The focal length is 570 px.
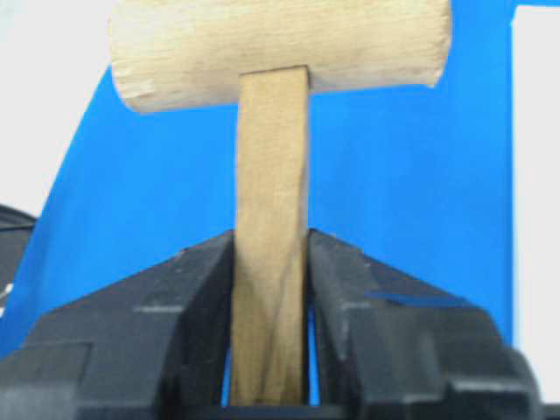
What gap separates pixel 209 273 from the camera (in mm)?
103

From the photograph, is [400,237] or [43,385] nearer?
[43,385]

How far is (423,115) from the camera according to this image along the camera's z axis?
1.222 ft

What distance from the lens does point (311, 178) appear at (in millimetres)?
362

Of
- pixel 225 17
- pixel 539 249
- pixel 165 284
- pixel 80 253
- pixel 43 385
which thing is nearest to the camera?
pixel 43 385

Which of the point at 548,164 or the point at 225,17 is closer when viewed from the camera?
the point at 225,17

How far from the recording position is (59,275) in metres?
0.36

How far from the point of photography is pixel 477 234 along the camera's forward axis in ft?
1.07

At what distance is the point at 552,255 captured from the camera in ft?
1.03

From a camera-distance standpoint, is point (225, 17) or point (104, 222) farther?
point (104, 222)

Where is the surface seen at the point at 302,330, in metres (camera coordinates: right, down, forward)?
(0.006, 0.026, 0.132)

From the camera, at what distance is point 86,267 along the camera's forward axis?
35.6cm

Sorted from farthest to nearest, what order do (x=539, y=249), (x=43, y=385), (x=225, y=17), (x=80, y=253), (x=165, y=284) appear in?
(x=80, y=253)
(x=539, y=249)
(x=225, y=17)
(x=165, y=284)
(x=43, y=385)

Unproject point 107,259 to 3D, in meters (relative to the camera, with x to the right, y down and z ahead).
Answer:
(-0.106, 0.026, 0.357)

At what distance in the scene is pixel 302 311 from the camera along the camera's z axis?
133mm

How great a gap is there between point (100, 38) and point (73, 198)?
0.540 feet

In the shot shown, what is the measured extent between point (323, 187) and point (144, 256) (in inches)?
4.70

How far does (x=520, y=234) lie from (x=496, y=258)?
21mm

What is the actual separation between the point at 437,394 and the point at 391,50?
0.11 m

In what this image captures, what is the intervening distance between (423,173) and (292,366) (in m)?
0.25

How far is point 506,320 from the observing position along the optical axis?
30.1cm

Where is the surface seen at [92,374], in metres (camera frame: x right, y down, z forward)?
(-0.021, 0.018, 0.066)

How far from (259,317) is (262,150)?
4.2 centimetres
